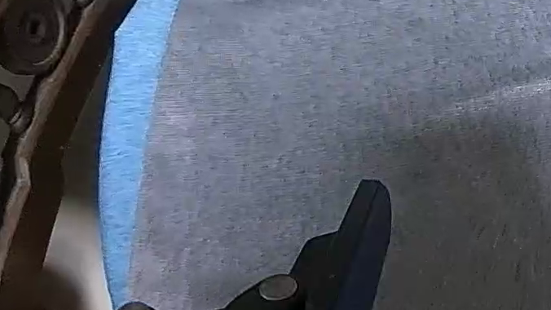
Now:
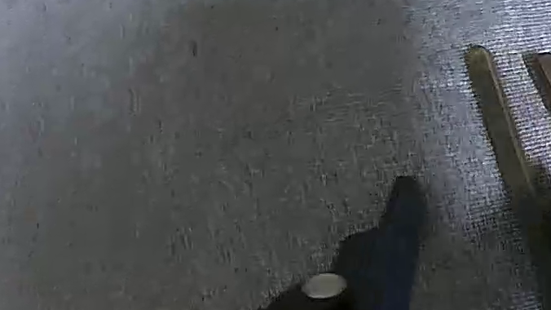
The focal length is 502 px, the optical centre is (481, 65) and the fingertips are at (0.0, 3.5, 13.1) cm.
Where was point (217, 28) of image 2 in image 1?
[451, 49]
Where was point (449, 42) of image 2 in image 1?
out of view
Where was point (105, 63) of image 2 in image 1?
[367, 73]
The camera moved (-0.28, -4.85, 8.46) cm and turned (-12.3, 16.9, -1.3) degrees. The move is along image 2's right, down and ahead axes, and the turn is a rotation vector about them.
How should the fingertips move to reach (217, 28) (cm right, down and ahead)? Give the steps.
Match in image 1: (451, 49)
Lens distortion: large, but it has little effect on this depth
Corrected for the turn = (451, 49) rotated by (12.3, -16.9, 1.3) degrees = (293, -69)
Parallax in y = -69 − 28 = -97 px
Pixels from centre = -69 − 65 = -134 px
Depth = (focal length × move down − pixels from centre × move ahead) / parallax = (502 × (-4.85) − (-134) × 8.46) / (-97) = (-2434.7 − (-1133.64)) / (-97) = -1301.06 / (-97) = 13.4 cm
Right of the camera ≈ -7.8 cm
Down from the camera ≈ -1.1 cm
From the fingertips = (right, down, depth) − fingertips = (-7.8, -1.1, 13.4) − (0.0, 3.5, 13.1) = (-7.8, -4.6, 0.3) cm
Between the fingers? no
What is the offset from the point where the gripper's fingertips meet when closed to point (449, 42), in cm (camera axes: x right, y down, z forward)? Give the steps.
Match in image 1: out of view, so can't triangulate
Depth ≈ 14.7 cm
Right of the camera = (x − centre x) × depth / focal length = (449 − 481) × 14.7 / 502 = -0.9 cm
Down from the camera = (y − centre y) × depth / focal length = (42 − 65) × 14.7 / 502 = -0.7 cm
From the fingertips = (right, down, depth) − fingertips = (-0.9, -0.7, 14.7) − (0.0, 3.5, 13.1) = (-0.9, -4.2, 1.6) cm
Between the fingers? no
